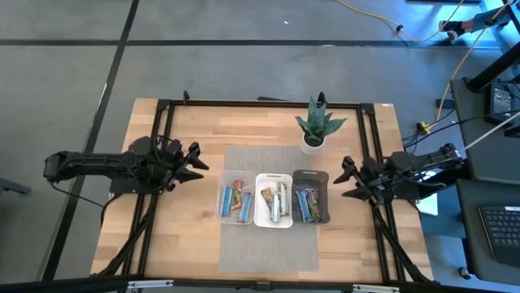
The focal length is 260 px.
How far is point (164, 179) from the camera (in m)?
0.756
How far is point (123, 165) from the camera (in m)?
0.830
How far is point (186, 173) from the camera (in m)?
0.795
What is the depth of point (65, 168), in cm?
78.7
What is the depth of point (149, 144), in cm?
77.3
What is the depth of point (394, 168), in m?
0.776
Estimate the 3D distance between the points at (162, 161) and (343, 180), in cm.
58.8
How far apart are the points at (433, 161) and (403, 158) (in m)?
0.183
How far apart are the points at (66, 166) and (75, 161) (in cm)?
2.9
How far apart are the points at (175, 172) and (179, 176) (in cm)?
1.6
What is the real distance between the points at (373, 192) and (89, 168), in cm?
90.3
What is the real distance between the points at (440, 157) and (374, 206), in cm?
31.4
